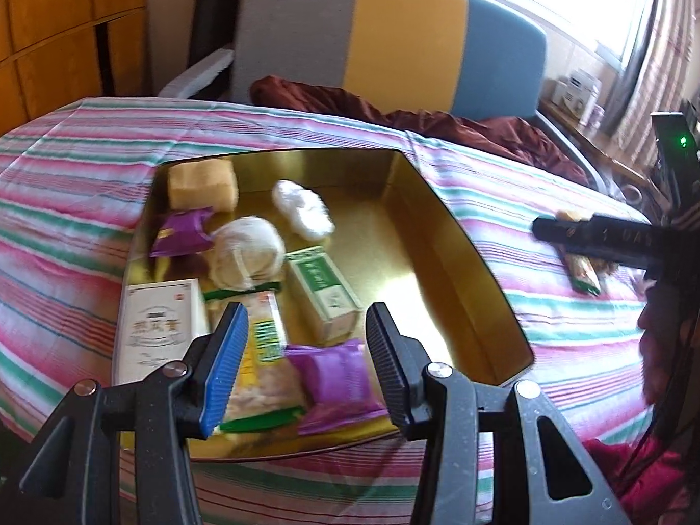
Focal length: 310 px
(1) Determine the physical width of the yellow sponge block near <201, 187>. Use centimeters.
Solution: Looks like 4.8 centimeters.
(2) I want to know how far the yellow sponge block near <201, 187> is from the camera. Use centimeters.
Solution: 27.9 centimeters or so.
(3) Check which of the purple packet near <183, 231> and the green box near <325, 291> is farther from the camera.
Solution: the purple packet
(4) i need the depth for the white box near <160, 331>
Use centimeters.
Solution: The white box near <160, 331> sits about 16.7 centimeters away.
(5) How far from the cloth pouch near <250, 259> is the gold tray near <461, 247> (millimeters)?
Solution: Just about 185 millimeters.
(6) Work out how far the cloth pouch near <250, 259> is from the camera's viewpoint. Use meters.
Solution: It's about 0.223 meters away.
